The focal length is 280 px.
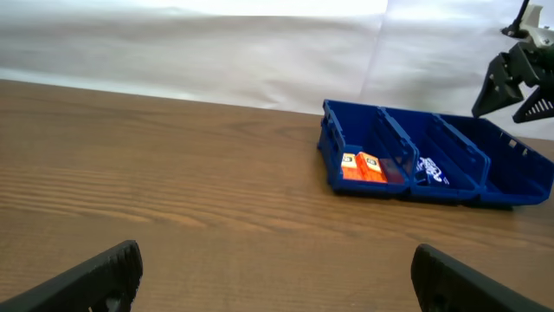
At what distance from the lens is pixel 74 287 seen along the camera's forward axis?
0.213 ft

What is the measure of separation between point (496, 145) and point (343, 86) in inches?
11.17

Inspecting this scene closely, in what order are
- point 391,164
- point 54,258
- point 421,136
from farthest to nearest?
1. point 421,136
2. point 391,164
3. point 54,258

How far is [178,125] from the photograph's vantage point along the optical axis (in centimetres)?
49.9

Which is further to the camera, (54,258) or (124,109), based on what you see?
(124,109)

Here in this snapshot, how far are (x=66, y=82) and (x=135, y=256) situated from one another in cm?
64.5

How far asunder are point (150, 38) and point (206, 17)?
0.387 ft

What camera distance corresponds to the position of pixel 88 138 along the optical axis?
429 mm

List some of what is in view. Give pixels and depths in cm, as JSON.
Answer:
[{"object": "tray", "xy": [450, 185], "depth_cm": 41.3}, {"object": "pale wall", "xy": [217, 43], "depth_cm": 54.3}, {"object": "orange candies", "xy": [363, 167], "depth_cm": 40.7}]

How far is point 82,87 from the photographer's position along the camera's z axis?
22.87 inches

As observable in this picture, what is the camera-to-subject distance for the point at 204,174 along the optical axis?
392 mm

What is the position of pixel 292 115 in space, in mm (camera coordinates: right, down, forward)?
(42, -87, 593)

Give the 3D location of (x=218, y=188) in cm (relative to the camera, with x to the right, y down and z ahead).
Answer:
(-7.1, 4.2, 37.1)

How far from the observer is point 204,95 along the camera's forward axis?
1.954 feet

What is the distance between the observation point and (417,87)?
1.908ft

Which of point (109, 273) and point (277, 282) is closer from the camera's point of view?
point (109, 273)

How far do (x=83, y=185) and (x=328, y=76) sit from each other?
0.461m

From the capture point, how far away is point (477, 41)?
538 millimetres
